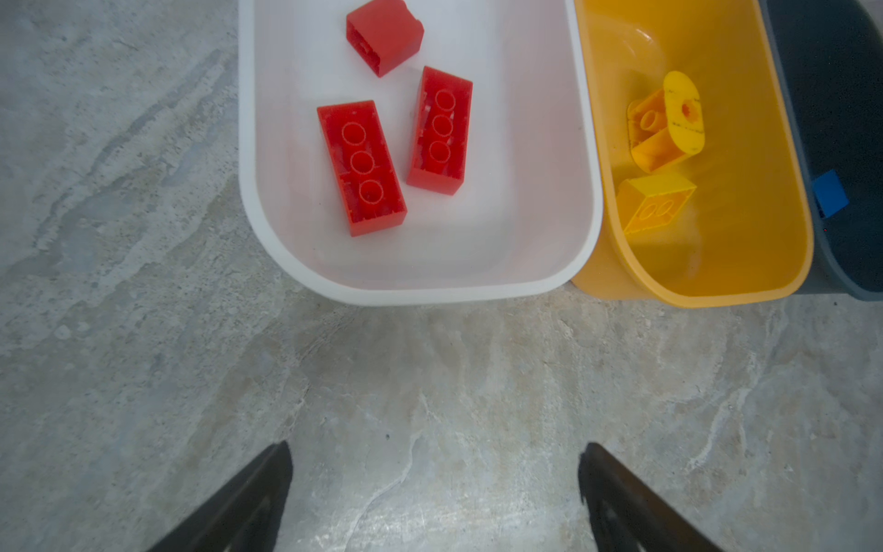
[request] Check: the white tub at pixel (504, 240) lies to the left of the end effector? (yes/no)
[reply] No
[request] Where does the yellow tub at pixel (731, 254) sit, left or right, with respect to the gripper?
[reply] right
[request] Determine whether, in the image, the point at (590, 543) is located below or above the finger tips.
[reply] Below
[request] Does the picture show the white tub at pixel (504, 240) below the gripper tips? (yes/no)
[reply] No
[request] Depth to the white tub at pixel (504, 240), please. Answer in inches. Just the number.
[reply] 8.2
